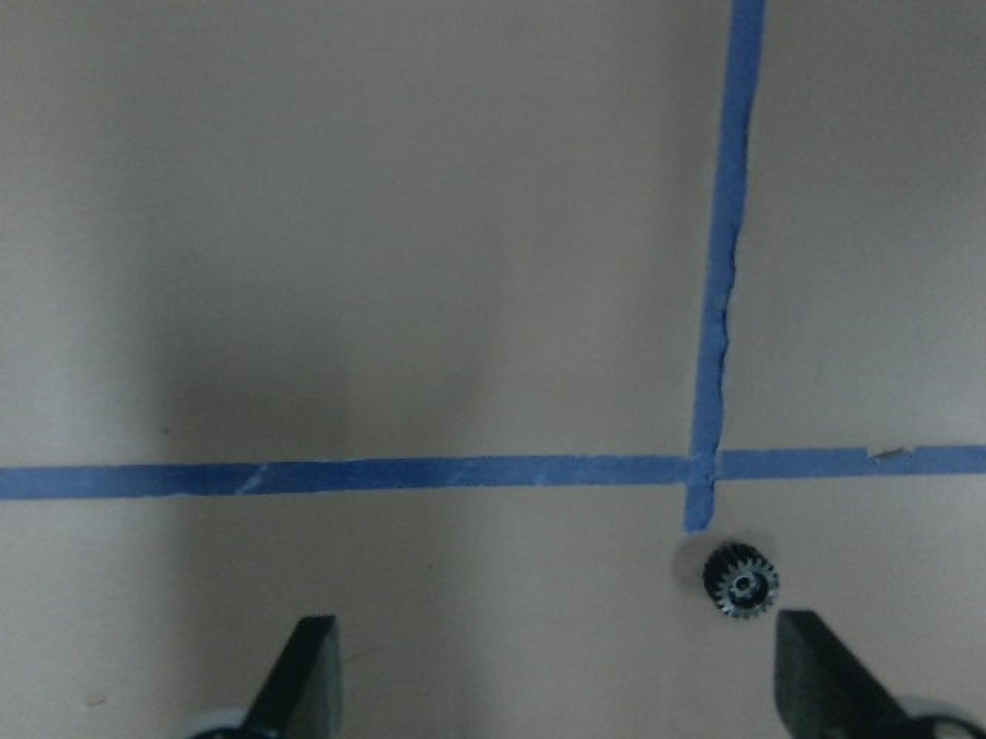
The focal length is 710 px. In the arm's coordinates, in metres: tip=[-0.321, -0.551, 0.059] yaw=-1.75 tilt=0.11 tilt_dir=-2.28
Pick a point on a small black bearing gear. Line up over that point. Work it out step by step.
Small black bearing gear: pixel (741, 578)
Where the gripper would land: (517, 518)
Gap right in the picture: about 0.072 m
Gap up in the picture: about -0.022 m
Picture right, in the arm's axes = (cos(yaw), sin(yaw)) = (cos(-1.75), sin(-1.75)) = (-0.178, -0.984)
Picture up, in the arm's axes = (-sin(yaw), cos(yaw)) = (0.984, -0.178)
Move = gap right * picture right + gap up * picture up = 0.072 * (-0.178, -0.984) + (-0.022) * (0.984, -0.178) = (-0.034, -0.067) m
Goal = tip + move = (-0.321, -0.551) + (-0.034, -0.067) = (-0.355, -0.618) m
Length of the move = sqrt((-0.034)^2 + (-0.067)^2) = 0.075 m
Lined up already (within 0.02 m)? 0.075 >= 0.02, so no
